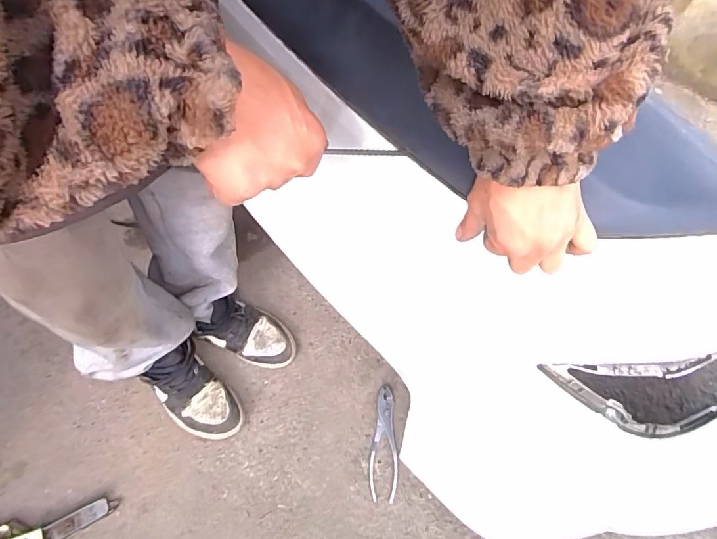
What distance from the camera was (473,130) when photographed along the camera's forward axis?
0.300m

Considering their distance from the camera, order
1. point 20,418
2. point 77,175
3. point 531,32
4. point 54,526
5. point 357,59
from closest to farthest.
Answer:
point 77,175 < point 531,32 < point 357,59 < point 54,526 < point 20,418

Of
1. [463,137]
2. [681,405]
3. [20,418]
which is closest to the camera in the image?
[463,137]

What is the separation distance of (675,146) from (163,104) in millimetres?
416

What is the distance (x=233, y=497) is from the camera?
76.4 cm

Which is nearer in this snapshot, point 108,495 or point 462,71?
point 462,71

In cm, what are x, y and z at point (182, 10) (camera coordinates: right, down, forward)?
(-9.1, -13.4, 23.4)

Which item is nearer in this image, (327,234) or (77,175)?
(77,175)

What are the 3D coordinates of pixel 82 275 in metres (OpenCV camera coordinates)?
(-0.269, 0.006, 0.442)

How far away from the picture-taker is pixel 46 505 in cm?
73.6

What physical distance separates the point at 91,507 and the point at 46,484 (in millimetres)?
93

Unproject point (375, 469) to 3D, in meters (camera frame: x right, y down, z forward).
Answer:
(0.030, 0.352, 0.800)

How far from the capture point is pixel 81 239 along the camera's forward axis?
440 millimetres

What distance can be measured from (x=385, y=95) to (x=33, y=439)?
0.823 meters

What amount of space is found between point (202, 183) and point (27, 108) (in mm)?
328

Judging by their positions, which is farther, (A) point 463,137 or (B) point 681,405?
(B) point 681,405

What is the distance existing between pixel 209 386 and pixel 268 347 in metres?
0.122

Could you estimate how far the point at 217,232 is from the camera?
611mm

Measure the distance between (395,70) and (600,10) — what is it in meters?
0.226

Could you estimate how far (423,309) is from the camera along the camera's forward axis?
54.4 centimetres

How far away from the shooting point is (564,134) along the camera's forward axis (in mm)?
276

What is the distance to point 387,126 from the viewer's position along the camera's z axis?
1.516ft

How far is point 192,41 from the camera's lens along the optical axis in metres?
0.228
